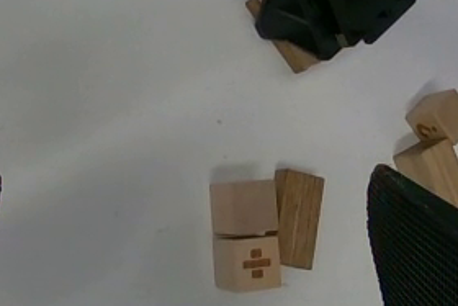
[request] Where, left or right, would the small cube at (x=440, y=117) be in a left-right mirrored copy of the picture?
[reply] Left.
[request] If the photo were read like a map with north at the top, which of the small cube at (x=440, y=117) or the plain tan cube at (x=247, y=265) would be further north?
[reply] The small cube.
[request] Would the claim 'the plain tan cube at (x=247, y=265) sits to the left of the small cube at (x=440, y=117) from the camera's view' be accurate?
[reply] Yes.
